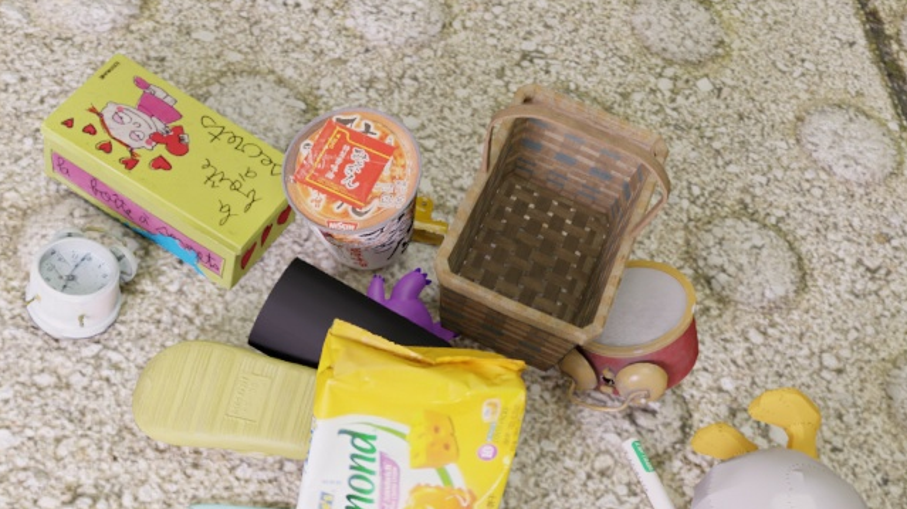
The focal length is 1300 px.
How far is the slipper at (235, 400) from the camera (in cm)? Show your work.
Edge pixels: (133, 390), (312, 411)
Physical size across the view ≈ 15.1 cm
Size in the image = √((312 - 133)² + (411 - 390)²) = 180 px
Distance = focal length · physical size / size in the image = 1300 · 15.1 / 180 = 109.1 cm
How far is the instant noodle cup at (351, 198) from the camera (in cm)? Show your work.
Edge pixels: (352, 107), (352, 268)
Physical size across the view ≈ 14.7 cm
Size in the image = 268 - 107 = 161 px
Distance = focal length · physical size / size in the image = 1300 · 14.7 / 161 = 118.7 cm
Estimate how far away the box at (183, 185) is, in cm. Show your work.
Edge pixels: (65, 100), (277, 238)
Physical size across the view ≈ 23.5 cm
Size in the image = √((277 - 65)² + (238 - 100)²) = 253 px
Distance = focal length · physical size / size in the image = 1300 · 23.5 / 253 = 120.8 cm
